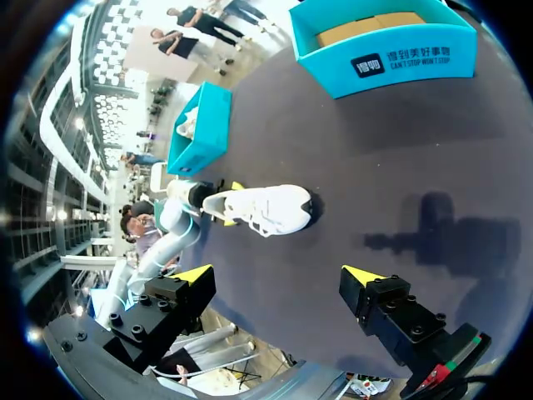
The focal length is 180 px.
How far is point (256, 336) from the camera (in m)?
0.46
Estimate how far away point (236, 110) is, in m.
0.58
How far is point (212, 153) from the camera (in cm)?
59.8
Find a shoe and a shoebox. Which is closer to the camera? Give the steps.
Shoe: at (275, 210), depth ~ 34.1 cm
Shoebox: at (189, 154), depth ~ 57.2 cm
Comparison: 34.1 < 57.2
Closer to the camera: shoe
